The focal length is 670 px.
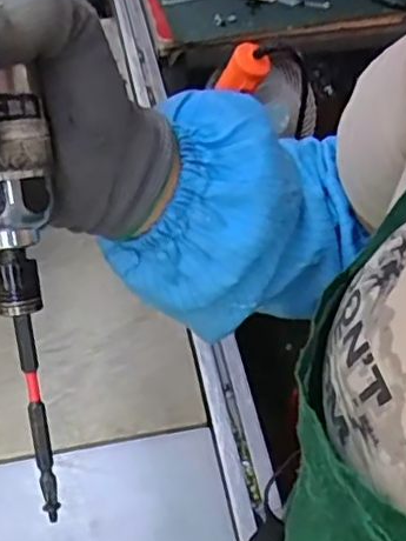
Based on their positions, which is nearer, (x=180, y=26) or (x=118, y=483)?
(x=118, y=483)

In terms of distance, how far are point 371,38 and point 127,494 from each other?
0.779 m

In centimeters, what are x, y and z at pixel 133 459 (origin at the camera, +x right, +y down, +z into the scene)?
(-5.9, 16.0, 55.5)

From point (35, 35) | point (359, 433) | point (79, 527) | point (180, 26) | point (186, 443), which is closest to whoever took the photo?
point (35, 35)

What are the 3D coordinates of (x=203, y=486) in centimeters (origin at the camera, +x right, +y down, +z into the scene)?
(0.0, 17.9, 54.6)

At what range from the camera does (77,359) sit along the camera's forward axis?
622mm

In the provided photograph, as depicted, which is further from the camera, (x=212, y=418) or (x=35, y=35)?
(x=212, y=418)

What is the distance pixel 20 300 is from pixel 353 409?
13.9 cm

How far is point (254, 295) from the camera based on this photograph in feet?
1.153

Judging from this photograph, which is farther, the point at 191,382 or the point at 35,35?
the point at 191,382

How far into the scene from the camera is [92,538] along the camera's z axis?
0.510m

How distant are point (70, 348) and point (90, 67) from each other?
1.359 ft

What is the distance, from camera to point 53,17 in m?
0.232

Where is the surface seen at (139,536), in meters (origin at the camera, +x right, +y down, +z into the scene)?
(-0.050, 0.210, 0.515)

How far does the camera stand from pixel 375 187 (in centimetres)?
31.9

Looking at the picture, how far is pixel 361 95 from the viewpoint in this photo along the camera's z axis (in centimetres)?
35.5

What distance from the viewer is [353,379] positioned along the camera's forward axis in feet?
0.882

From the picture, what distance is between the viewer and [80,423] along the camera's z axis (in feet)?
1.902

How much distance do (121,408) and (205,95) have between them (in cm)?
33.4

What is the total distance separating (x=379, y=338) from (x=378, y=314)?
0.010m

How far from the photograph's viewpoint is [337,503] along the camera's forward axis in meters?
0.271

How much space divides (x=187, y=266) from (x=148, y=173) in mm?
56

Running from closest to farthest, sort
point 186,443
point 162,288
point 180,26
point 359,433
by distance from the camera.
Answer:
1. point 359,433
2. point 162,288
3. point 186,443
4. point 180,26
